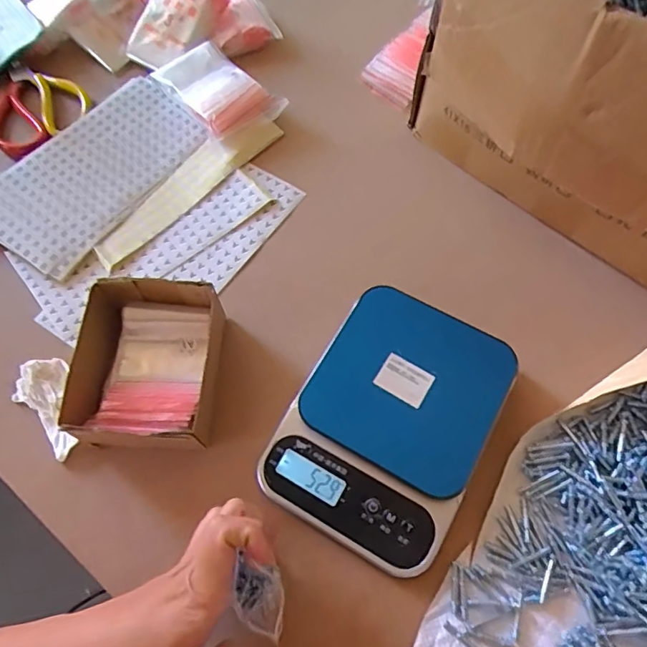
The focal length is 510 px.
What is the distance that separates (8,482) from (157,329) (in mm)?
165

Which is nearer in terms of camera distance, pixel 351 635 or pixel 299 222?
pixel 351 635

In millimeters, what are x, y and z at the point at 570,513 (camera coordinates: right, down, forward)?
(187, 143, 386)

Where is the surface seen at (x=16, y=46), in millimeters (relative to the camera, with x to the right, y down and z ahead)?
(-399, -360, 663)

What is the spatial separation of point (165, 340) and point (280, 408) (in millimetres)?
117

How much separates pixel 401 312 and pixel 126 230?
287 mm

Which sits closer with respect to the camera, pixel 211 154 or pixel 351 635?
pixel 351 635

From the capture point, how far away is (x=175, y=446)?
414 millimetres

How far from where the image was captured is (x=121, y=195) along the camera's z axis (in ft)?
1.723

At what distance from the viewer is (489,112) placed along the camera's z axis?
17.24 inches

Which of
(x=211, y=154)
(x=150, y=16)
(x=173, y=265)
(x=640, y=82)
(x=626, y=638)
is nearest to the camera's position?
(x=640, y=82)

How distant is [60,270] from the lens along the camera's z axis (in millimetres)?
487

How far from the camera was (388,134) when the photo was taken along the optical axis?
0.574m

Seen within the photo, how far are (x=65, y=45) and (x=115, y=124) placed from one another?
0.551ft

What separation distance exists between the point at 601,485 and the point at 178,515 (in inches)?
12.74

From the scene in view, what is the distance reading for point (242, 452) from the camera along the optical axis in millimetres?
411

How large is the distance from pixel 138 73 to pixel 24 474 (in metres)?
0.477

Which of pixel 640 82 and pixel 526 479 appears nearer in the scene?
pixel 640 82

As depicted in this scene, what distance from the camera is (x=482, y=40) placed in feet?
1.339

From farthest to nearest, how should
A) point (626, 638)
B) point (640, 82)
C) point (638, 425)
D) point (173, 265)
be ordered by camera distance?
point (173, 265)
point (638, 425)
point (626, 638)
point (640, 82)

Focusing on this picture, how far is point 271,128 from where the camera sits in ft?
1.835

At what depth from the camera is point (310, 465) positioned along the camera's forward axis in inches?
15.61

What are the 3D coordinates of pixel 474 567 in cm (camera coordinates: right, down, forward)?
(11.1, 17.9, 37.5)
